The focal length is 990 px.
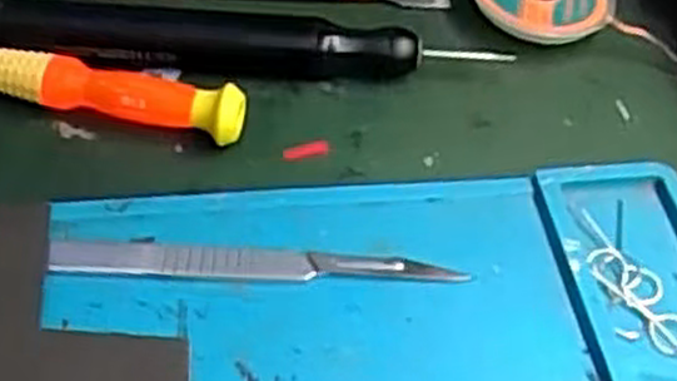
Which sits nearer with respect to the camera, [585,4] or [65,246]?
[65,246]

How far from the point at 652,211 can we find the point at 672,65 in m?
0.057

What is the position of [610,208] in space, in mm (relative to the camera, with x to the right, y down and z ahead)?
(73, 5, 268)

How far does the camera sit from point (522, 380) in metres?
0.234

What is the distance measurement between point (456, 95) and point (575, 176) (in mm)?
42

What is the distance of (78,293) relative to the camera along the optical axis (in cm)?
23.5

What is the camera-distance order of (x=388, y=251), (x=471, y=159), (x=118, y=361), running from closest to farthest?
(x=118, y=361) → (x=388, y=251) → (x=471, y=159)

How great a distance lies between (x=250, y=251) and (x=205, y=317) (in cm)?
2.2

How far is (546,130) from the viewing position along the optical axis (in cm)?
28.7

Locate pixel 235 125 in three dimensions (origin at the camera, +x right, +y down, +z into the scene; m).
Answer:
(-0.028, -0.017, 0.264)

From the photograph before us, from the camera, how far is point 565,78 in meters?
0.298

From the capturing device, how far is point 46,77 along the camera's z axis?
26.6 centimetres

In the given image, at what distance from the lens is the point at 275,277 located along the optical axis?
0.805 feet

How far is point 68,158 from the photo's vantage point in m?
0.266

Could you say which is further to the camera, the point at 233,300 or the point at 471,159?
the point at 471,159

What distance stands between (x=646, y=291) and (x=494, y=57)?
83 mm

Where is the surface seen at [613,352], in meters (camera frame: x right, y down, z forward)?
(0.065, 0.038, 0.238)

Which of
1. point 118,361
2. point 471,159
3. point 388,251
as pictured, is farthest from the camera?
point 471,159

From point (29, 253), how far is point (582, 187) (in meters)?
0.145

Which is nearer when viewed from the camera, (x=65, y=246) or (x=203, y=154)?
(x=65, y=246)

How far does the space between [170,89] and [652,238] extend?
133mm

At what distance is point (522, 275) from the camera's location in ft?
0.825

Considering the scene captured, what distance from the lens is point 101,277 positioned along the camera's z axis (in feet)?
0.783
